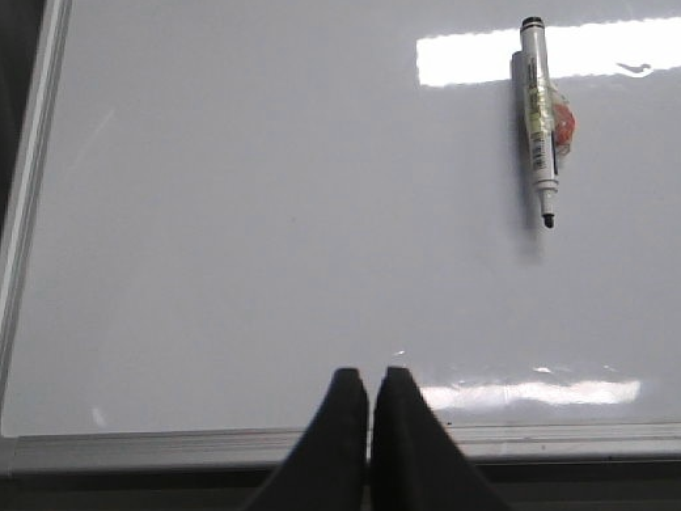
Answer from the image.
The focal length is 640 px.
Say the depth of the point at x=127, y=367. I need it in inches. 14.3 inches.
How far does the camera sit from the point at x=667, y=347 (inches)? 13.8 inches.
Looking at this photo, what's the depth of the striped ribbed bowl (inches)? Not in the image.
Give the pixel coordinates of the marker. x=538, y=119
